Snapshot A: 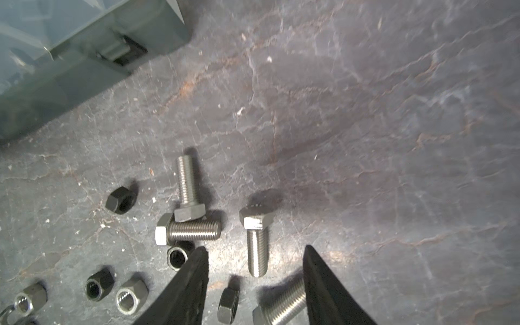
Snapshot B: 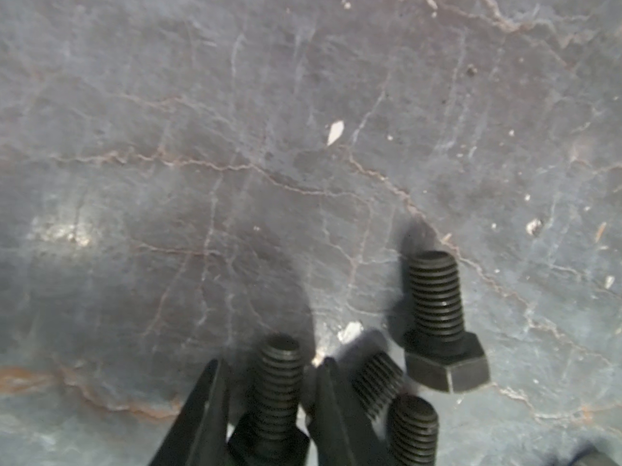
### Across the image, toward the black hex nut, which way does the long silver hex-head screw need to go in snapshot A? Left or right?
left

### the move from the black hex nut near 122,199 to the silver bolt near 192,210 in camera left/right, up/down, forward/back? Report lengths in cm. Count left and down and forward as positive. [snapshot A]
(-6.7, 0.4, -1.7)

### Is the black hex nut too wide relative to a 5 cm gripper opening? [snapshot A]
no

